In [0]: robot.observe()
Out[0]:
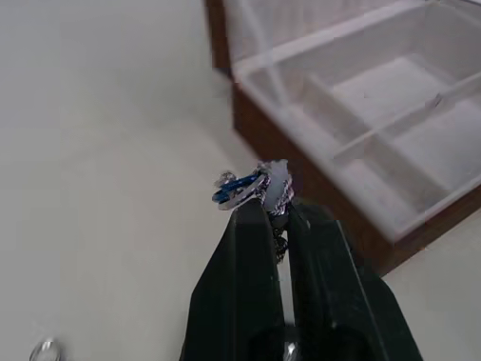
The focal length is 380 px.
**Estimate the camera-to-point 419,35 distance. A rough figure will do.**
37 centimeters.

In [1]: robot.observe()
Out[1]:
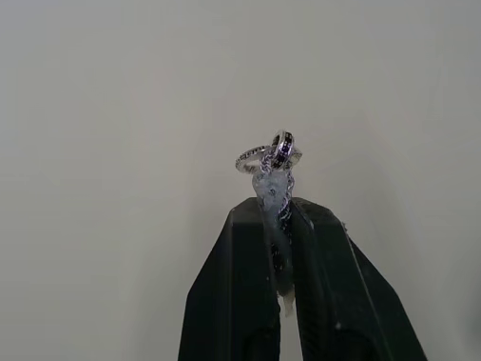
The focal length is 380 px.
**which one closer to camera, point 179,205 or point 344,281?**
Point 344,281.

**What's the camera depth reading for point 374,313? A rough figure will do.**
6 centimeters.

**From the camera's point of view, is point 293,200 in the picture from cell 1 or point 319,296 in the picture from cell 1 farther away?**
Point 293,200 in the picture from cell 1.

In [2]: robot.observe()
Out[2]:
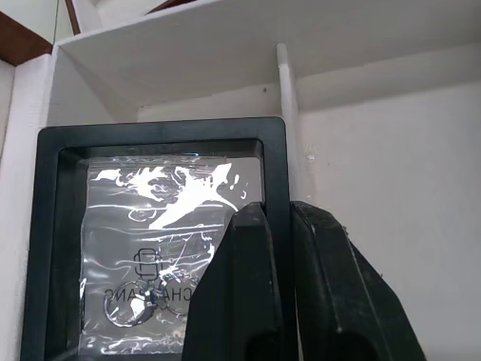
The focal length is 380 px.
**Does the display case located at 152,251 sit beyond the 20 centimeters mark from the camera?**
No.

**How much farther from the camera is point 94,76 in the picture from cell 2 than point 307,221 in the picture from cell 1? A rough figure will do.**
7 centimeters.

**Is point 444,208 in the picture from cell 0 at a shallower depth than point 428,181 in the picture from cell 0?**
Yes.

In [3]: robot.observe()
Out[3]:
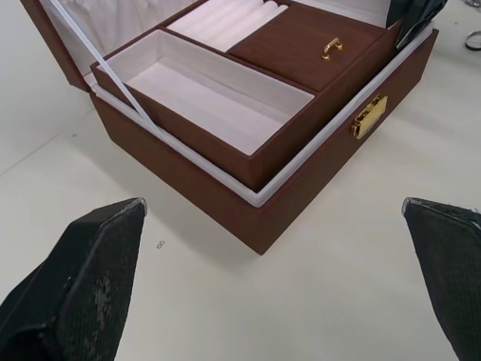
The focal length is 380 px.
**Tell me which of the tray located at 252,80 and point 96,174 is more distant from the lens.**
Point 96,174.

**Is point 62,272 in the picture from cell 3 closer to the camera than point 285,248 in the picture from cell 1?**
Yes.

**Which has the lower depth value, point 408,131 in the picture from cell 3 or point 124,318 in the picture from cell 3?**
Point 124,318 in the picture from cell 3.

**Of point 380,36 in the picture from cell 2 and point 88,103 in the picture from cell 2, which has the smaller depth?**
Point 380,36 in the picture from cell 2.

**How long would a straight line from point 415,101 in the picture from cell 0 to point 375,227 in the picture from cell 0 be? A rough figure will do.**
18 centimeters.

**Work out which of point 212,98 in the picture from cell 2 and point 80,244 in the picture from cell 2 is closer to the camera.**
Point 80,244 in the picture from cell 2.

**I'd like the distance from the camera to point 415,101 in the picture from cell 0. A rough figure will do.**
33 centimeters.

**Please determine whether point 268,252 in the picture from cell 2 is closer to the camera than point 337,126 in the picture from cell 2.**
Yes.

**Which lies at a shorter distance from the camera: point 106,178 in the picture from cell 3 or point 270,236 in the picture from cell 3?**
Point 270,236 in the picture from cell 3.

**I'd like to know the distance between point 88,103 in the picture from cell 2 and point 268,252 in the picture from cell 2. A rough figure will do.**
11 centimeters.

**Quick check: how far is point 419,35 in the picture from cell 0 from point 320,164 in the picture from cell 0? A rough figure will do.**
24 centimeters.

